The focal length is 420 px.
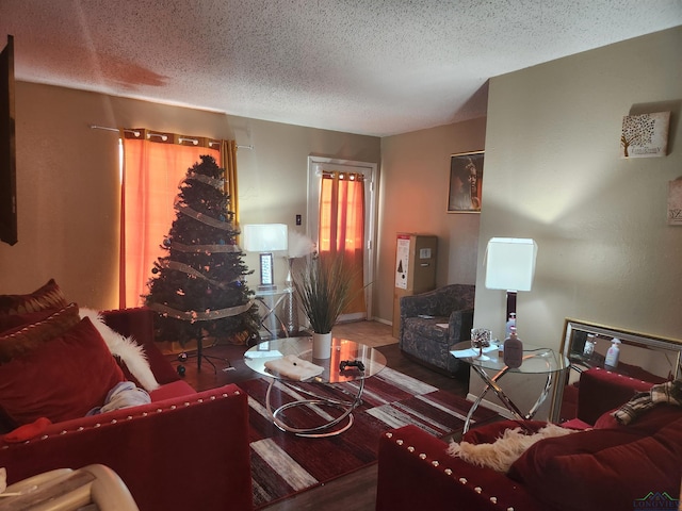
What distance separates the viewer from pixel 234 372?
12.8 feet

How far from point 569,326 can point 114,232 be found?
4036 millimetres

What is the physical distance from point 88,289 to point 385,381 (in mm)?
2965

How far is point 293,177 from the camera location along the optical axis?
5.13 metres

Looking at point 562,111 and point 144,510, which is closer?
point 144,510

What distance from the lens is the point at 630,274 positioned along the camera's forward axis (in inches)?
95.7

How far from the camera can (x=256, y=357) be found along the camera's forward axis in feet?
9.30

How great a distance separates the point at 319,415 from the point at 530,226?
203 cm

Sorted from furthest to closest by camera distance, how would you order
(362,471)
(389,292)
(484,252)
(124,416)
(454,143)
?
1. (389,292)
2. (454,143)
3. (484,252)
4. (362,471)
5. (124,416)

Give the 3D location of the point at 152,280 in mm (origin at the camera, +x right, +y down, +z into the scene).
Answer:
(-1733, 231, 3828)

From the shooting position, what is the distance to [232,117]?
184 inches

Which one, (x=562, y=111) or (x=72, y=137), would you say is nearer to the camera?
(x=562, y=111)

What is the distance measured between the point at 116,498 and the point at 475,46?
281 cm

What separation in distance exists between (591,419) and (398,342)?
9.53 feet

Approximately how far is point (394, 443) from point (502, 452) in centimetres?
36

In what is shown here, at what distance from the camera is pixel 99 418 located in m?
1.48

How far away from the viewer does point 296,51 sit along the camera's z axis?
277 centimetres

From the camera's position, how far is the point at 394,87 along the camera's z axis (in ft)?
11.4

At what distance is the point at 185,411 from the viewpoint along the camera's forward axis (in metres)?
1.62

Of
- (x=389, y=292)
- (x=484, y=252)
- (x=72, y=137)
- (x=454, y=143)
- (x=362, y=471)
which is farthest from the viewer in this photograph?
(x=389, y=292)

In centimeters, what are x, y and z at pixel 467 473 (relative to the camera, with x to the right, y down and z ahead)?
(37, 64, 123)

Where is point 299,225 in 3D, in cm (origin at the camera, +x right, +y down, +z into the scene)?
(-52, -38, 524)

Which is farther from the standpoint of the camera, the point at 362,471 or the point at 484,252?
the point at 484,252
